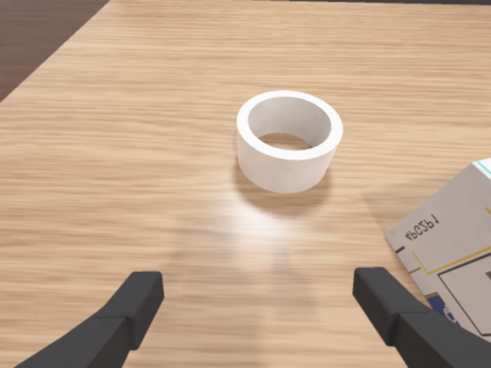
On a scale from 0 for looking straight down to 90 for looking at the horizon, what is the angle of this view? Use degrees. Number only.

36

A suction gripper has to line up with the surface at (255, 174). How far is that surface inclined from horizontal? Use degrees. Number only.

90

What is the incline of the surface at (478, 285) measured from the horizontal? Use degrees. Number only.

90

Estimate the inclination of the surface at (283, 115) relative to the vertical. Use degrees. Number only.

0

